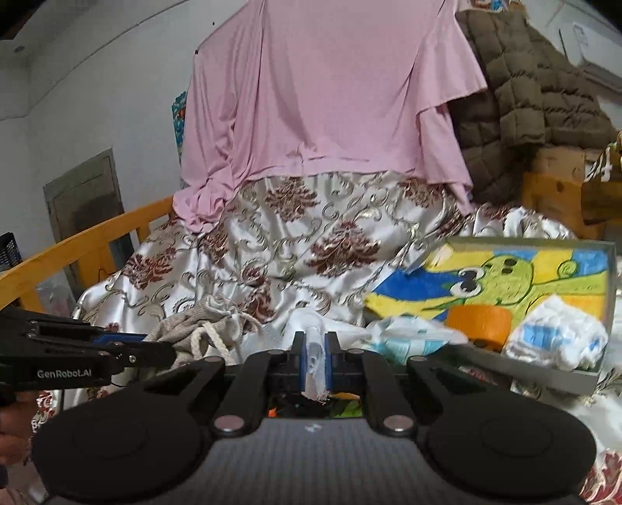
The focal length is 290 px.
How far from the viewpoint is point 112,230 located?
628mm

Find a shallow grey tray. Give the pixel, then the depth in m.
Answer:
[544, 373], 0.199 m

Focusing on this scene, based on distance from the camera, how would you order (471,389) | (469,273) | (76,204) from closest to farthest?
(471,389) → (469,273) → (76,204)

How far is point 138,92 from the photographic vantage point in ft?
3.62

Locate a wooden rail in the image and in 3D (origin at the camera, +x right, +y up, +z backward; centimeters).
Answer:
[89, 241], at (-55.2, 7.0, -54.7)

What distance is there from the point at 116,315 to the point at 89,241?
1.092 ft

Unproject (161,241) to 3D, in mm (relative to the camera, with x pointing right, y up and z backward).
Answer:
(-422, 79, -709)

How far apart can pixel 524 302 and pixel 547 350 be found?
0.14 metres

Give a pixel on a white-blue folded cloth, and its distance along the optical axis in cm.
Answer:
(556, 338), 19.8 cm

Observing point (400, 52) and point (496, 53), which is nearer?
point (496, 53)

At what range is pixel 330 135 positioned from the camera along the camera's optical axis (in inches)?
39.20

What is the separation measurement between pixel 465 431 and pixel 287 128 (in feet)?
3.83

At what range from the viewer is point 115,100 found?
3.686 ft

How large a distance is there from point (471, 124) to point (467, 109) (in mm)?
48

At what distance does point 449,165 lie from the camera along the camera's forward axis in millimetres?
715

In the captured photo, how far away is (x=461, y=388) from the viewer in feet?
0.23

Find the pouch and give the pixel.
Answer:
(202, 330)

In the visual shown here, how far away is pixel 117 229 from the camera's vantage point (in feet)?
2.14

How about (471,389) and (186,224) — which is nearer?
(471,389)

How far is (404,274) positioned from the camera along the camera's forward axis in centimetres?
48.4

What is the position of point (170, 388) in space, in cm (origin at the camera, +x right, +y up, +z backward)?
(-4.2, -3.5, -7.2)
